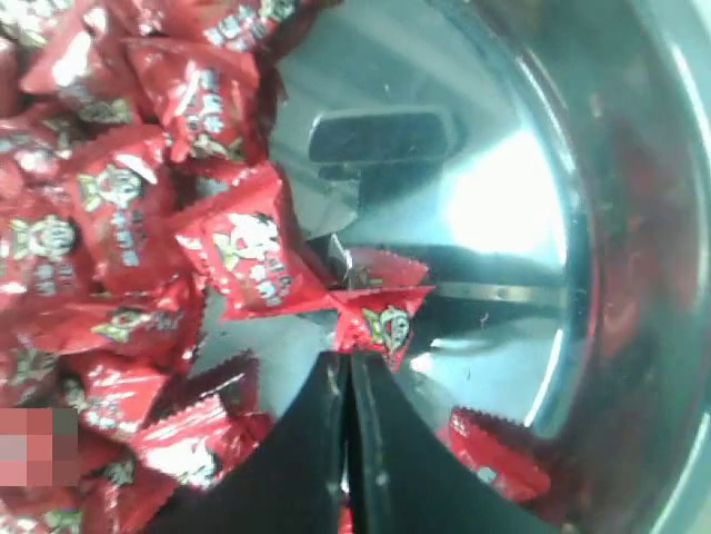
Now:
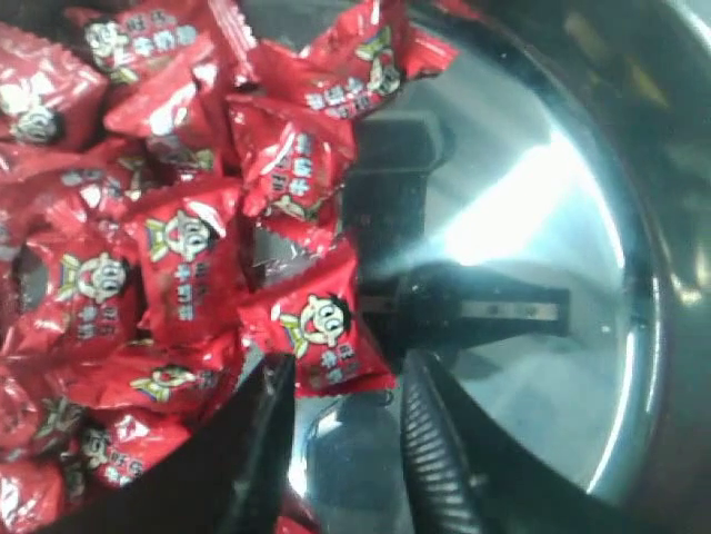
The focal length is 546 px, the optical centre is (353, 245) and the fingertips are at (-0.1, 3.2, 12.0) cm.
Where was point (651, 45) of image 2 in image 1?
out of view
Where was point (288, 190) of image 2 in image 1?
[204, 128]
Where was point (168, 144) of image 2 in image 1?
[76, 95]
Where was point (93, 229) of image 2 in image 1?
[40, 195]
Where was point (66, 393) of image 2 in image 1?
[32, 343]
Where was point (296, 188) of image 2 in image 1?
[211, 125]
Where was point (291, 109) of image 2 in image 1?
[189, 45]
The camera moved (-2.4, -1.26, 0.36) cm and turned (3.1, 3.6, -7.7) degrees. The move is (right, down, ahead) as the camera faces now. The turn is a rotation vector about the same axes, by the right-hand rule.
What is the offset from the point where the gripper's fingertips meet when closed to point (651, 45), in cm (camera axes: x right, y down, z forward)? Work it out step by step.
Same point in image 1: out of view, so can't triangulate
Depth by eye ≈ 10.3 cm
Right of the camera = (x − centre x) × depth / focal length = (651 − 353) × 10.3 / 546 = 5.6 cm
Down from the camera = (y − centre y) × depth / focal length = (45 − 245) × 10.3 / 546 = -3.8 cm
From the fingertips = (right, down, depth) − fingertips = (5.6, -3.8, 10.3) − (-0.1, 3.2, 12.0) = (5.7, -7.0, -1.7) cm
If I closed now, would that point be between the fingertips? no
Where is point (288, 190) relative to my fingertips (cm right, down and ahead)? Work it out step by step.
Same point in image 1: (204, 128)
Lens distortion: small
Corrected for the turn = (204, 128) rotated by (-3.1, -3.6, 7.7) degrees = (184, 135)
Parallax in x = 184 − 288 = -104 px
Pixels from centre = 184 − 353 = -169 px
Depth = (focal length × move right − pixels from centre × move ahead) / parallax = (546 × (-2.4) − (-169) × 0.36) / (-104) = (-1310.4 − (-60.84)) / (-104) = -1249.56 / (-104) = 12.0 cm
Right of the camera = (x − centre x) × depth / focal length = (288 − 353) × 12.0 / 546 = -1.4 cm
Down from the camera = (y − centre y) × depth / focal length = (190 − 245) × 12.0 / 546 = -1.2 cm
From the fingertips = (right, down, depth) − fingertips = (-1.4, -1.2, 12.0) − (-0.1, 3.2, 12.0) = (-1.3, -4.4, 0.0) cm
If I closed now, would that point be between the fingertips? no
